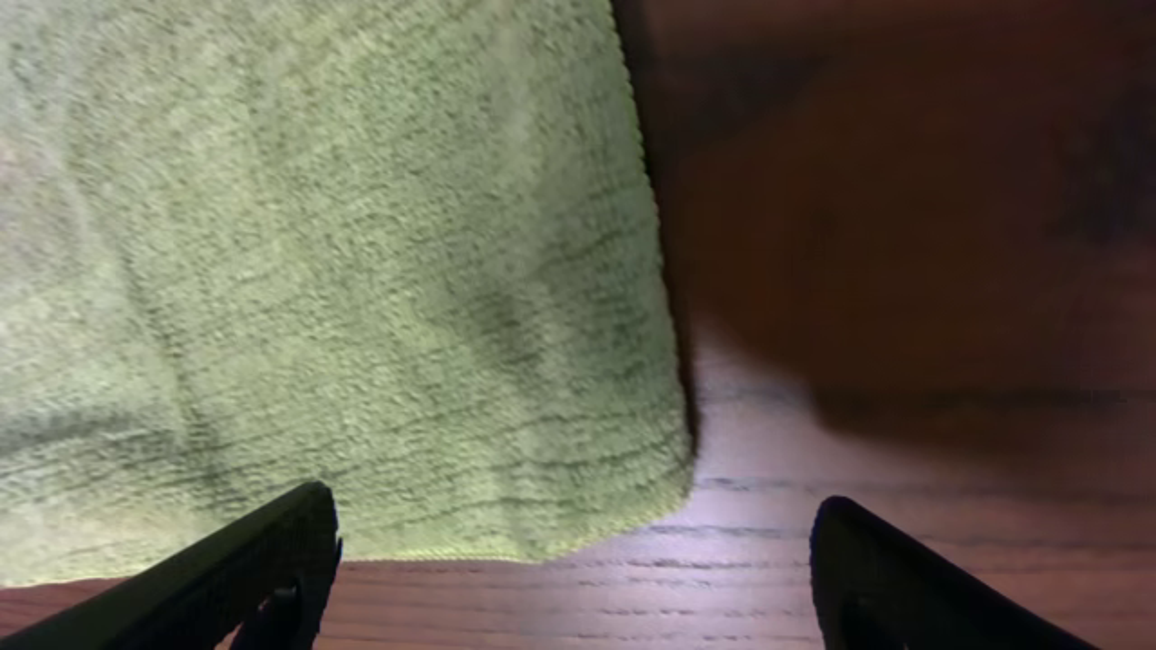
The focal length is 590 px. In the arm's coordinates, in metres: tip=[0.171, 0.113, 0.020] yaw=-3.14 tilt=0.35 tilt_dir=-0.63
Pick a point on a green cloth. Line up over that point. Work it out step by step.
Green cloth: pixel (331, 264)
Spot straight below the gripper: (611, 464)
Error right in the image ≈ -0.067 m
Error up in the image ≈ 0.038 m
Image right, in the arm's axes = (cos(yaw), sin(yaw)) = (cos(-3.14), sin(-3.14)) = (-1.000, -0.002)
Image up, in the arm's axes = (-sin(yaw), cos(yaw)) = (0.002, -1.000)
Move = error right × image right + error up × image up = -0.067 × (-1.000, -0.002) + 0.038 × (0.002, -1.000) = (0.067, -0.038) m
Goal = tip + move = (0.171, 0.113) + (0.067, -0.038) = (0.238, 0.075) m
Length of the move = √(0.067² + (-0.038)²) = 0.077 m
Lined up already (within 0.02 m)? 0.077 ≥ 0.02, so no
